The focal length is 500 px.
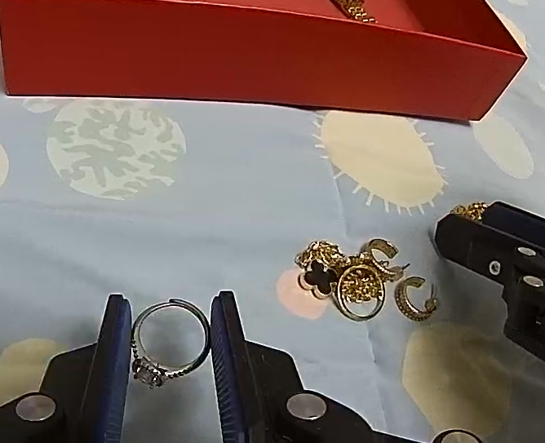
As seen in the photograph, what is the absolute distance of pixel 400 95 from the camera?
0.761ft

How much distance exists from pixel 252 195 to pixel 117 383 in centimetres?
11.4

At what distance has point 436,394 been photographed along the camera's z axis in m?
0.171

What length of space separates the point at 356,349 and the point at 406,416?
31 millimetres

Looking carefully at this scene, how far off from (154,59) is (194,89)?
0.078 ft

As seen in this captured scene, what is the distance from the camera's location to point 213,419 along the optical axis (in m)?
0.142

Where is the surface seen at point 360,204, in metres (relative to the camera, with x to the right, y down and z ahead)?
(0.036, -0.007, 0.207)

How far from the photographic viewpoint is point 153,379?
0.454ft

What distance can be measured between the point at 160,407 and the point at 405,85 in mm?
174

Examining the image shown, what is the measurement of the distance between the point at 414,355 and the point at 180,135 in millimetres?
122

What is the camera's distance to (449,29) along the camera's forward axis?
278 millimetres

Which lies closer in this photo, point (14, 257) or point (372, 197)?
point (14, 257)

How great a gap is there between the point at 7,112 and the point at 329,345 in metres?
0.147

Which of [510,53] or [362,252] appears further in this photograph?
[510,53]

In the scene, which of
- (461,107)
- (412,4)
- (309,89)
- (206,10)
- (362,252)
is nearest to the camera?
(206,10)

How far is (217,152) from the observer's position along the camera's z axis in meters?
0.195

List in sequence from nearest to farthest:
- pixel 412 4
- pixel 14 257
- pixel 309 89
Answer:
pixel 14 257 < pixel 309 89 < pixel 412 4

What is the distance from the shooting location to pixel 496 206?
0.218m

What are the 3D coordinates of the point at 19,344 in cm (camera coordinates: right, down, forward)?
(-7.2, 3.7, 13.2)

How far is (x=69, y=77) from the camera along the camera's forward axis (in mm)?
177

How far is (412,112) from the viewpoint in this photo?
246 mm

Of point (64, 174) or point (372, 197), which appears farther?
point (372, 197)

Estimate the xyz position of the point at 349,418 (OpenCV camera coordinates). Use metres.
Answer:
(0.013, 0.032, 0.077)
